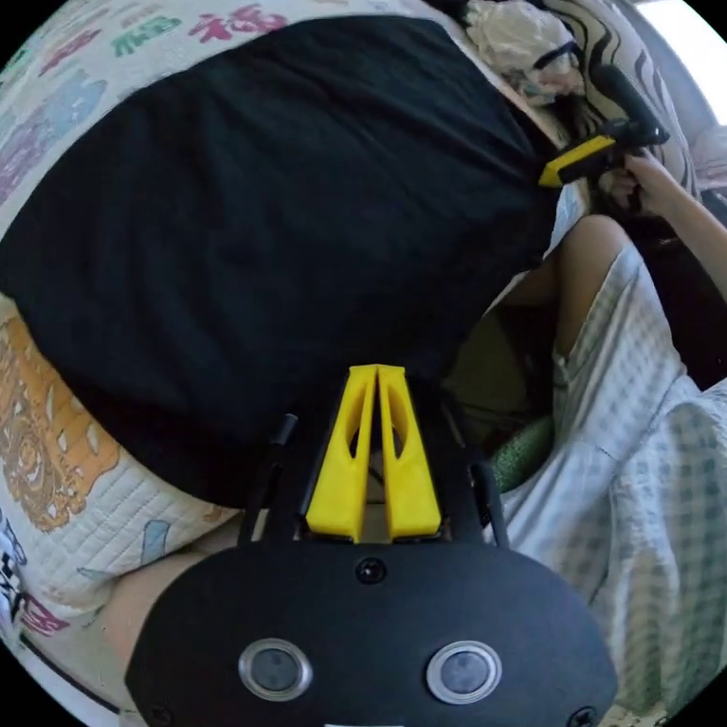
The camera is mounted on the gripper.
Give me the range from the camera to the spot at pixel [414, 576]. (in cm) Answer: about 4.4 centimeters
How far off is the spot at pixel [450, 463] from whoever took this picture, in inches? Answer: about 2.9 inches
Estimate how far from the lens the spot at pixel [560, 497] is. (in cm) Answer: about 18.5 centimeters
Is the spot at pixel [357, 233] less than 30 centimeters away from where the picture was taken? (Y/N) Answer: Y
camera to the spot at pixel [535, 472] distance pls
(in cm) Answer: about 25.2 centimeters
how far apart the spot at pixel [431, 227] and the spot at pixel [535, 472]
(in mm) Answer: about 281 millimeters
